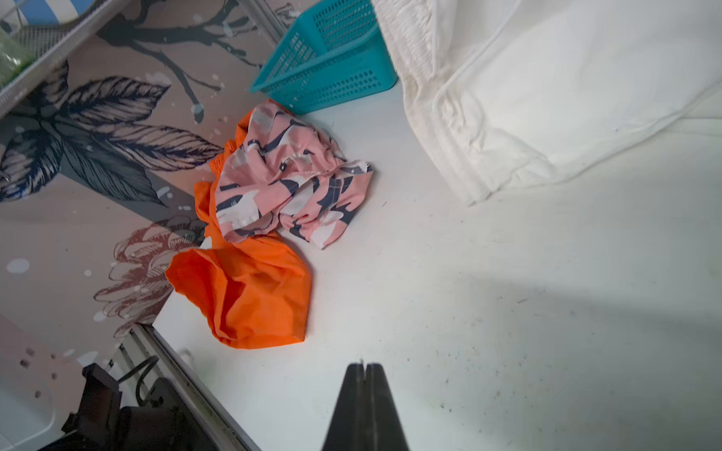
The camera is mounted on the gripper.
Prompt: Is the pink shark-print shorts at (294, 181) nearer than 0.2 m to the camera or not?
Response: No

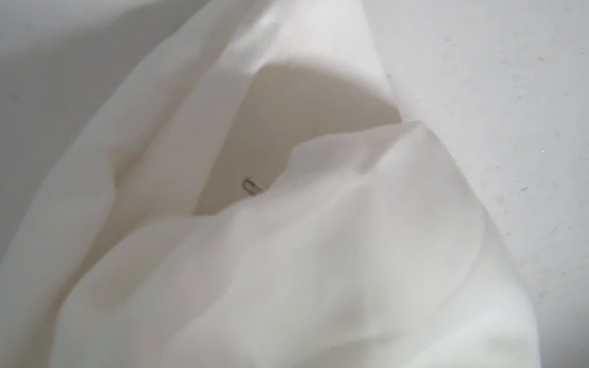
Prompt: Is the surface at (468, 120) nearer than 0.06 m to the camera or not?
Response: No

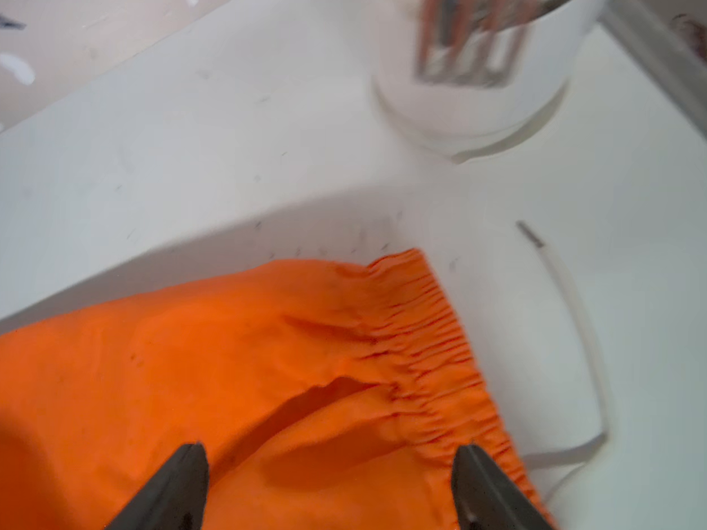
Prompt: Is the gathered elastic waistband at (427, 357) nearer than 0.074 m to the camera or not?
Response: No

